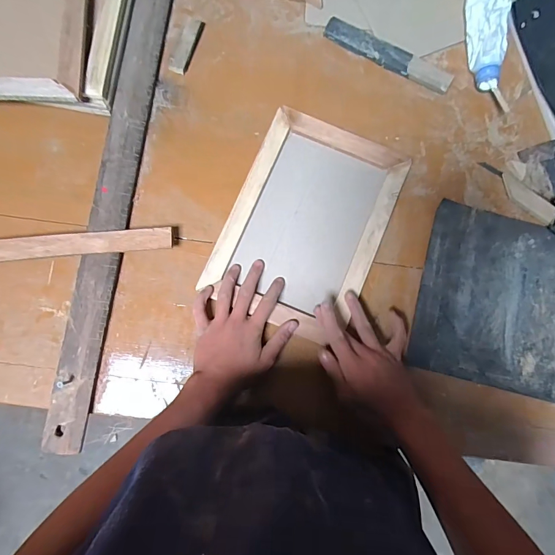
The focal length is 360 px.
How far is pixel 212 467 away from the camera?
0.281m

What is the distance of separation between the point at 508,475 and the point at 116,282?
144.4 centimetres

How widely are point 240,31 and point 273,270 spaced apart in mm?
369

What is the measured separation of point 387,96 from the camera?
1.797 ft

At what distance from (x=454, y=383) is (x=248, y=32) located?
0.596 meters

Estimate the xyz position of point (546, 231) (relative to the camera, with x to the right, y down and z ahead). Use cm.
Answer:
(39.1, -6.6, 52.8)

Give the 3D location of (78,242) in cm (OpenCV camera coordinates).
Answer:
(-26.1, -4.5, 47.8)

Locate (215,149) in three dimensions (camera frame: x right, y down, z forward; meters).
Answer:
(-0.090, -0.188, 0.532)

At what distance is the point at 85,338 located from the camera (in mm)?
478

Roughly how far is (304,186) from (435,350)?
295 mm

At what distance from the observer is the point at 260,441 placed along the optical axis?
0.303m

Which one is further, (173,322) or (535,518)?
(535,518)

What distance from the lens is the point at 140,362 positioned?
1.622ft

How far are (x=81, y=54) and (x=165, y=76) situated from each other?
111 millimetres

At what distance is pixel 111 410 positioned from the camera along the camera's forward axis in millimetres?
483

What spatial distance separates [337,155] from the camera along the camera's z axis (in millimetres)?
523

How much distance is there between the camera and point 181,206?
0.521 m

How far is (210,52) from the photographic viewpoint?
54.5 centimetres

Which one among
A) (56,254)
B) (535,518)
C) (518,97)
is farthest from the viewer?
(535,518)

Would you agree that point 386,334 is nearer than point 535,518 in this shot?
Yes

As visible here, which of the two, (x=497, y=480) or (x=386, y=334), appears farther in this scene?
(x=497, y=480)

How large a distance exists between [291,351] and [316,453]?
0.600 ft

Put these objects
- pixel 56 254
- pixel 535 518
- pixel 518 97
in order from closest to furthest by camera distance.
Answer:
1. pixel 56 254
2. pixel 518 97
3. pixel 535 518
